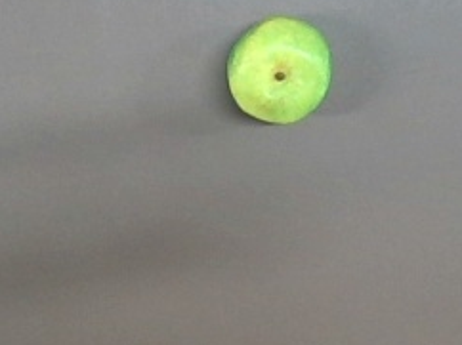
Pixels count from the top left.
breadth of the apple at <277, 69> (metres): 0.07
